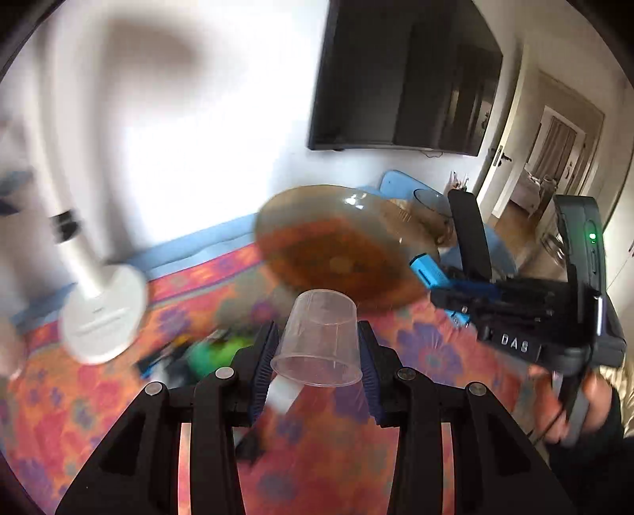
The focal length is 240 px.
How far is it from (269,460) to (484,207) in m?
2.116

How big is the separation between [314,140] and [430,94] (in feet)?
1.102

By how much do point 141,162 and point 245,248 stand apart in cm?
21.3

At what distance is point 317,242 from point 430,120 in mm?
413

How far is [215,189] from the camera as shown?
378 millimetres

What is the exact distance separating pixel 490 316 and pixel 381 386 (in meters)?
0.109

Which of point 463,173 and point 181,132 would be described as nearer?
point 181,132

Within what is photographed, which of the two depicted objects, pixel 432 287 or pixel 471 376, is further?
pixel 471 376

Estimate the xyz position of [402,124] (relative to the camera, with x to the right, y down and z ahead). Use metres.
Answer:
(0.180, -0.286, 0.412)

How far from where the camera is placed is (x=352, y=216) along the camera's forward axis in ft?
1.451

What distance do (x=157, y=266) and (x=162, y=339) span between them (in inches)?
5.23

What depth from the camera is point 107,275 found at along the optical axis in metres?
0.253

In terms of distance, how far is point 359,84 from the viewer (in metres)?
0.294

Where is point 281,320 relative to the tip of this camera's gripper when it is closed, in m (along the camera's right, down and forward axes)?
(-0.039, 0.033, 0.160)

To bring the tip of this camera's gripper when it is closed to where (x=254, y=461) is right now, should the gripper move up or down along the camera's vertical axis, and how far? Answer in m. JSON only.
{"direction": "down", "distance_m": 0.148}

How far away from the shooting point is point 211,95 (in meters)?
0.265

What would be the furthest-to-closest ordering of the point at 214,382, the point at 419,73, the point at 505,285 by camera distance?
the point at 419,73, the point at 505,285, the point at 214,382

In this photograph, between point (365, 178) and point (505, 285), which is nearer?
point (505, 285)

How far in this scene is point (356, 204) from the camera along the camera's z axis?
16.99 inches

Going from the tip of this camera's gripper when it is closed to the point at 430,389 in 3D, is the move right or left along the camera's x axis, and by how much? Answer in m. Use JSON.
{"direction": "right", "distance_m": 0.037}

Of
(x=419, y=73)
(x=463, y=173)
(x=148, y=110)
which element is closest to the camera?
(x=148, y=110)

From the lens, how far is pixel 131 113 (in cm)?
20.5

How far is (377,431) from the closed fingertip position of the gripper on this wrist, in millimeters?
168

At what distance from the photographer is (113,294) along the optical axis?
0.804ft

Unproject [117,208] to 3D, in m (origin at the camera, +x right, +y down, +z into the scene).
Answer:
(-0.297, -0.084, 0.273)

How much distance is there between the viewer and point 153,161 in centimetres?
27.3

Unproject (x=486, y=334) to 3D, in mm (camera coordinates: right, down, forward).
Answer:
(109, 44, 122)
